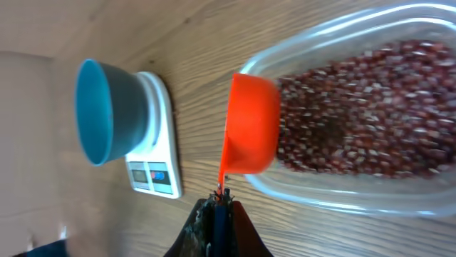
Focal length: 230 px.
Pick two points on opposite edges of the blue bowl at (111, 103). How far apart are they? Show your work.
True span ≈ 13.8 cm
Edge pixels: (111, 66), (111, 160)
Apparent span = 160 - 66 = 94 px
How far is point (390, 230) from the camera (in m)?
0.190
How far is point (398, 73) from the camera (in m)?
0.152
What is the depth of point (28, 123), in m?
0.906
